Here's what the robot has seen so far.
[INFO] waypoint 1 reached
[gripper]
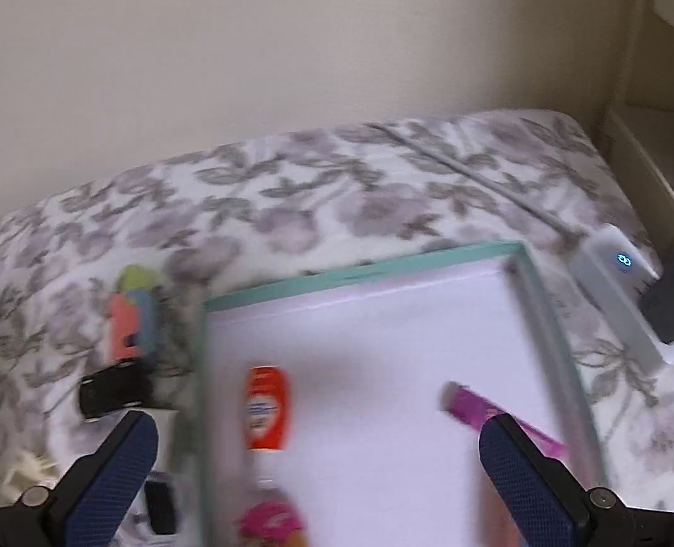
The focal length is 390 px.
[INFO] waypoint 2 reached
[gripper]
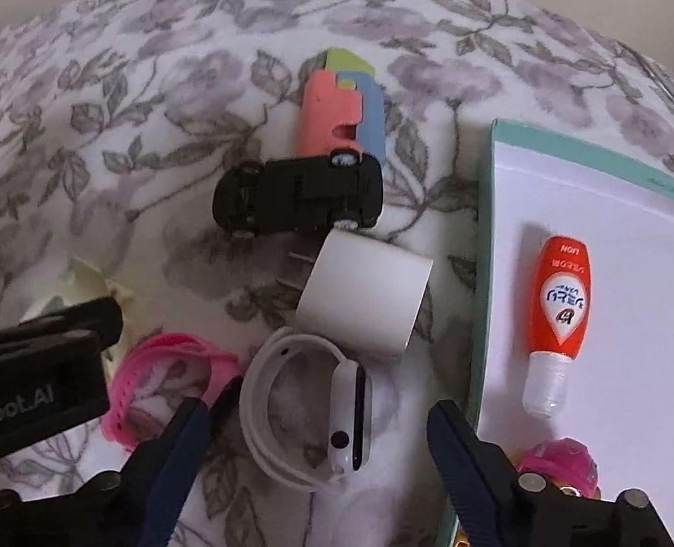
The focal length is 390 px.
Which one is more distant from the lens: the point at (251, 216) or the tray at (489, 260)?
the point at (251, 216)

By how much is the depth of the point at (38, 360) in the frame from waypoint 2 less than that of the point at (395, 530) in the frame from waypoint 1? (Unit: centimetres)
12.1 centimetres

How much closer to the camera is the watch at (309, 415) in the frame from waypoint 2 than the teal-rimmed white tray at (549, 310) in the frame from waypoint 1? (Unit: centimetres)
7.9 centimetres

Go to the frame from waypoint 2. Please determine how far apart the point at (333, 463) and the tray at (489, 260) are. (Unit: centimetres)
roughly 9.1 centimetres

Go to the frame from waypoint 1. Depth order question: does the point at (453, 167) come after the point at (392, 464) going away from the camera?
yes

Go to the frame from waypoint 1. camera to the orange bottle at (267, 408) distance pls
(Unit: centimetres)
roughly 21.9 centimetres

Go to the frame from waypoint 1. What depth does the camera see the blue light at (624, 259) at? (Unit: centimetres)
roughly 23.4 centimetres

